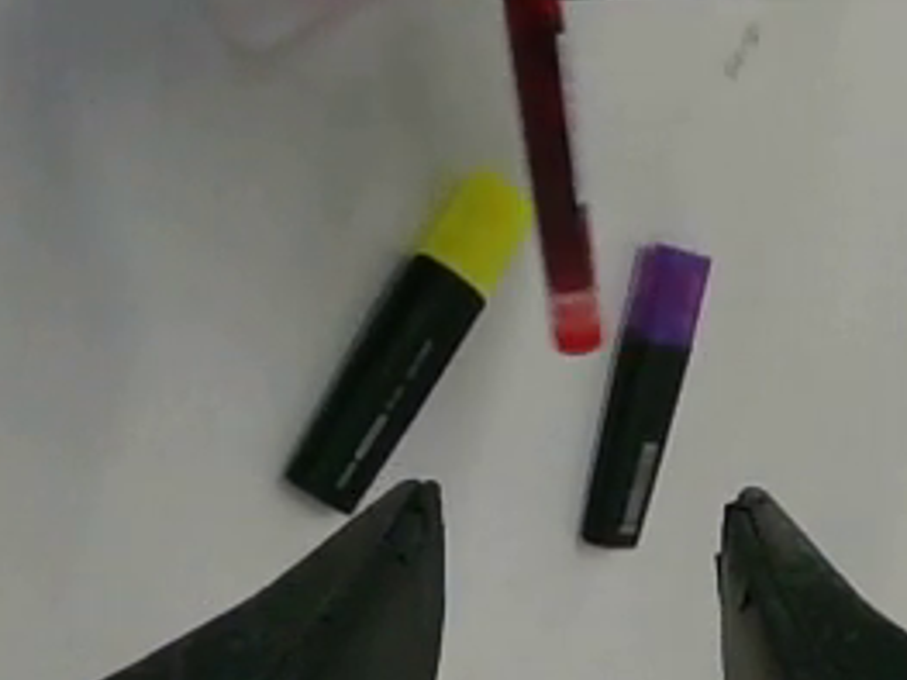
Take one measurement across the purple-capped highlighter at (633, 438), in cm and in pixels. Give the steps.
Real span ≈ 10.3 cm
Opposite edges: (609, 546), (676, 249)
Span in pixels = √((676 − 609)² + (546 − 249)²) = 304 px
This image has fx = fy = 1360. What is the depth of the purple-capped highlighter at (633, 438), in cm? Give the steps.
Distance = focal length × real span / span in pixels = 1360 × 10.3 / 304 = 46.1 cm
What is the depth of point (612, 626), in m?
0.486
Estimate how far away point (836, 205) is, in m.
0.547
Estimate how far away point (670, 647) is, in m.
0.514
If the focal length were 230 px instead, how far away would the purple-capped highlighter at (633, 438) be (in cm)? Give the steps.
Distance = focal length × real span / span in pixels = 230 × 10.3 / 304 = 7.8 cm
